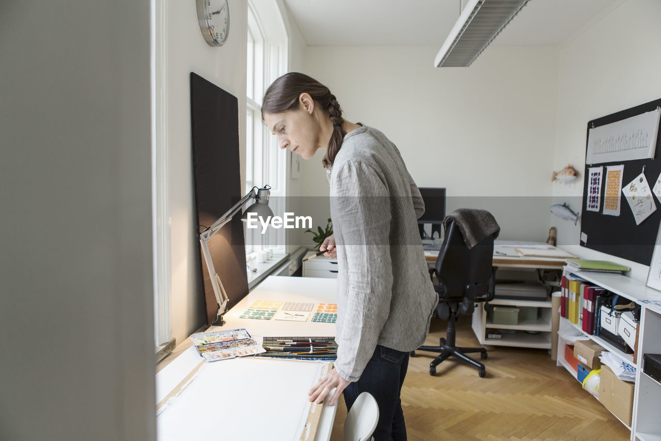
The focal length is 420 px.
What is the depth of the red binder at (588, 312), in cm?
283.6
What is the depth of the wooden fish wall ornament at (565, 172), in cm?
388.1
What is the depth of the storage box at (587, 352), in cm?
277.7
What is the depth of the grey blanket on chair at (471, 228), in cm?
290.4
